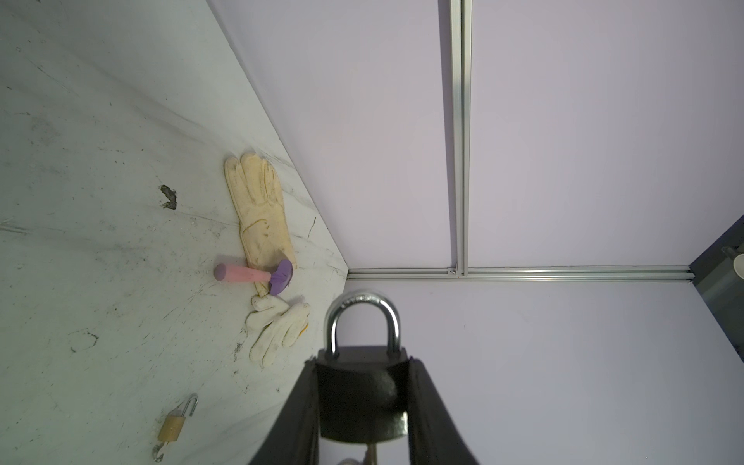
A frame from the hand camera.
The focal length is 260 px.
What's the padlock seen at (x=362, y=375)'s width? 3cm
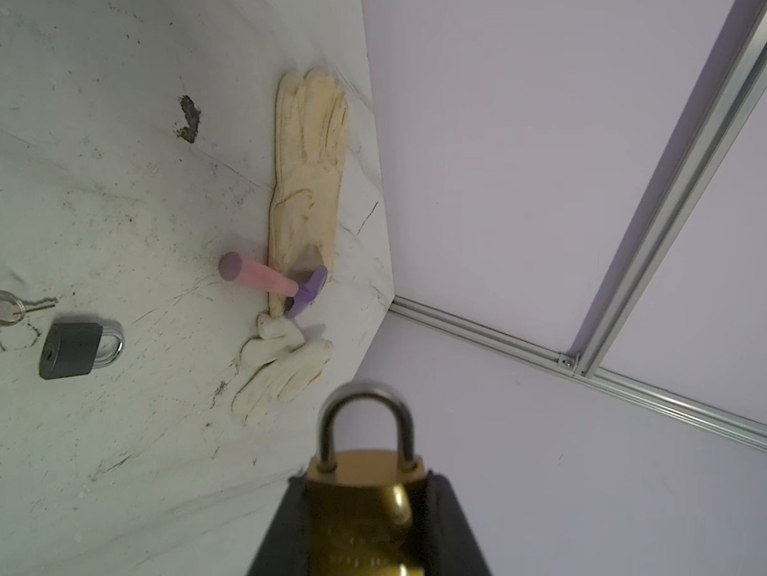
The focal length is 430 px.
What's the black padlock seen at (x=71, y=357)'s width? 3cm
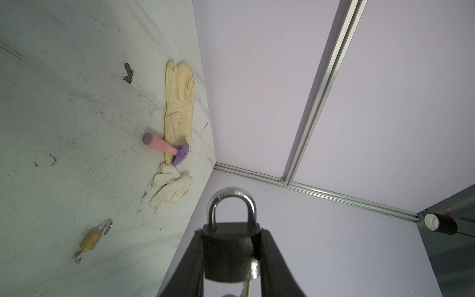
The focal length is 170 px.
What's the lock seen at (x=231, y=240)'s width? 3cm
